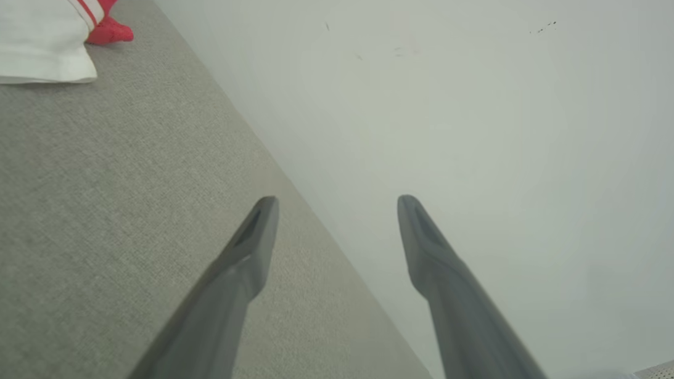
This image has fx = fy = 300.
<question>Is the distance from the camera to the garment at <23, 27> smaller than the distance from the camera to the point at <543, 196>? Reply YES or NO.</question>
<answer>YES.</answer>
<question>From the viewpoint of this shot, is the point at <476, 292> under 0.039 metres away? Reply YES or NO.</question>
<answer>NO.</answer>
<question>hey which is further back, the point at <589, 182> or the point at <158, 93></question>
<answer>The point at <589, 182>, it's more distant.</answer>
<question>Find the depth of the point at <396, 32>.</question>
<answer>Around 0.549 metres.</answer>
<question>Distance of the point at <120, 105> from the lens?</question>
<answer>Close to 0.239 metres.</answer>
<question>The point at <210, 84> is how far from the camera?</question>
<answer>The point at <210, 84> sits about 0.404 metres away.</answer>
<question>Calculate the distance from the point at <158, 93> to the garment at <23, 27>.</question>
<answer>Somewhere around 0.120 metres.</answer>
